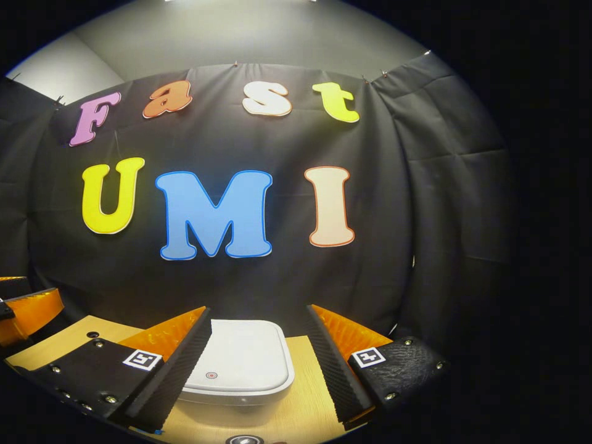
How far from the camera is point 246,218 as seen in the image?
551 millimetres

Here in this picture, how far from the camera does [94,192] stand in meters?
0.397

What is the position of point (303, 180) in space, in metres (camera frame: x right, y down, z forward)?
(0.025, -0.149, 0.616)

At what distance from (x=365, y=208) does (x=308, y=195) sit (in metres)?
0.223

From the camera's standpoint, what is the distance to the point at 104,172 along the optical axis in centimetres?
41.0

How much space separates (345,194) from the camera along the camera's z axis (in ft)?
2.181

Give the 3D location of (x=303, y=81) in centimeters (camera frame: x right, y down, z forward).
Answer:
(6.6, -67.3, 63.8)

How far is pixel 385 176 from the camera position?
27.54 inches

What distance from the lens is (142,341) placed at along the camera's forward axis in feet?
0.195

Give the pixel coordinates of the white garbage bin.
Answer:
(238, 364)

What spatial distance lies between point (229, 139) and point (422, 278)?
88.8 centimetres

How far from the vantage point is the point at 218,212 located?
0.524m

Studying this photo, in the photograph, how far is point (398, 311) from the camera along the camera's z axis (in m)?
0.685

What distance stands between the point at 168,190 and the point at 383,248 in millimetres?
753

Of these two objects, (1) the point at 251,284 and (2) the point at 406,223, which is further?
(2) the point at 406,223

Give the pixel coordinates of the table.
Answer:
(309, 411)

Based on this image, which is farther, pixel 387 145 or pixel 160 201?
pixel 387 145

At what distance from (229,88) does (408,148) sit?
2.555 ft
